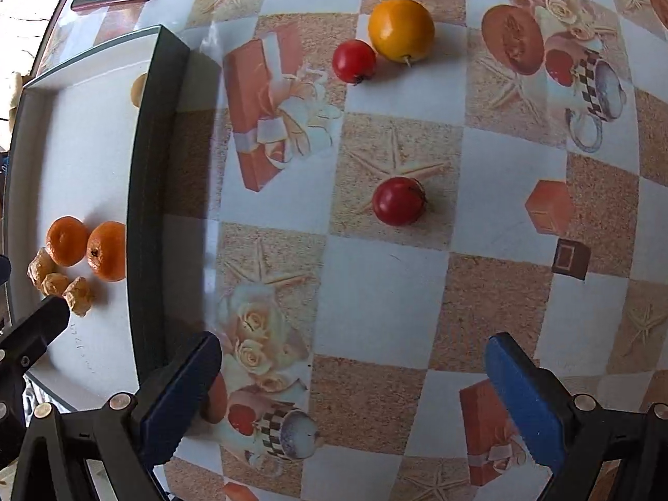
Query: What's the grasp width for the red tomato, in metres?
Result: 0.025
Query: Which one's nearer, the yellow-orange fruit or the tray?
Result: yellow-orange fruit
